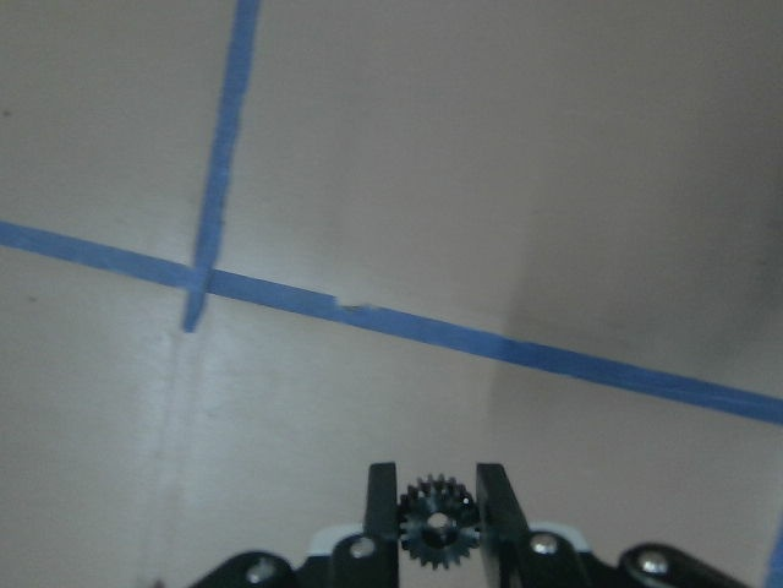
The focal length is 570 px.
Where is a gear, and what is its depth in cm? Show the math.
Position in the image: (438, 513)
Edges: (436, 478), (441, 563)
Size in pixels = sqrt((441 - 436)^2 + (563 - 478)^2) = 85 px
Real size: about 2.1 cm
Depth = focal length * real size / size in pixels = 570 * 2.1 / 85 = 14.1 cm
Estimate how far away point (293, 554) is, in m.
0.238
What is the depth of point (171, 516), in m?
0.241
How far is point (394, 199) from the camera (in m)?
0.220
